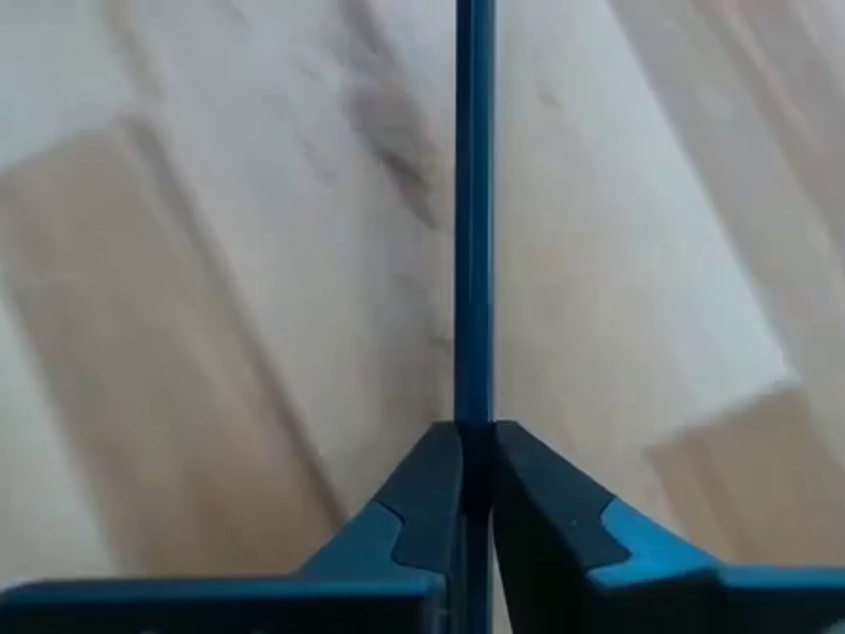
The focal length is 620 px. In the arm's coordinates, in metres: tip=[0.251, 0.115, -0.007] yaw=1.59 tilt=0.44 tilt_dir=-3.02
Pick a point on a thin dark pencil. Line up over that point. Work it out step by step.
Thin dark pencil: pixel (471, 209)
Spot straight below the gripper: (479, 445)
Error right in the picture ~ -0.001 m
Error up in the picture ~ 0.043 m
Picture right, in the arm's axes = (cos(yaw), sin(yaw)) = (cos(1.59), sin(1.59)) = (-0.019, 1.000)
Picture up, in the arm's axes = (-sin(yaw), cos(yaw)) = (-1.000, -0.019)
Move = error right * picture right + error up * picture up = -0.001 * (-0.019, 1.000) + 0.043 * (-1.000, -0.019) = (-0.043, -0.002) m
New position = tip + move = (0.251, 0.115) + (-0.043, -0.002) = (0.208, 0.113) m
Distance to move = sqrt((-0.043)**2 + (-0.002)**2) = 0.043 m
Already lined up (within 0.02 m)? 0.043 >= 0.02, so no
